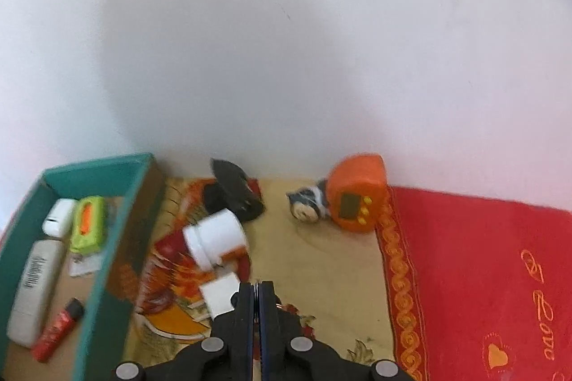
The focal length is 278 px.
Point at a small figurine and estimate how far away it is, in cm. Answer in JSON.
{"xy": [306, 200], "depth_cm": 23.2}
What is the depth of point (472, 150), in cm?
20.8
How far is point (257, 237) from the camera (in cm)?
25.4
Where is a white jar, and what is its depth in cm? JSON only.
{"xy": [217, 237], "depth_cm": 21.7}
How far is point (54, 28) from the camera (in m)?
0.171
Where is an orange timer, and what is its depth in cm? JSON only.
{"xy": [357, 195], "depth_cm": 20.6}
